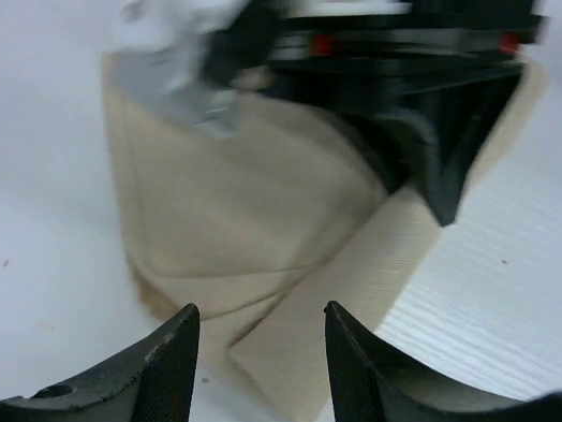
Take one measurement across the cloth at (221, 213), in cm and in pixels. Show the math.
True size: about 19.9 cm
Endpoints: (108, 136), (380, 321)
Apparent size = sqrt((380 - 108)^2 + (321 - 136)^2) = 329 px
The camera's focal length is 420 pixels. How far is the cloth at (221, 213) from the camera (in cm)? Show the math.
Distance from the camera = focal length * true size / apparent size = 420 * 19.9 / 329 = 25.4 cm
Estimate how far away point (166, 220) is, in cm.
24.9
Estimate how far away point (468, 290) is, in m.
0.24
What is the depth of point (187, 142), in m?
0.26
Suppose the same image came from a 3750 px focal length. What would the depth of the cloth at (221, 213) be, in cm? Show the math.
Distance from the camera = focal length * true size / apparent size = 3750 * 19.9 / 329 = 226.8 cm
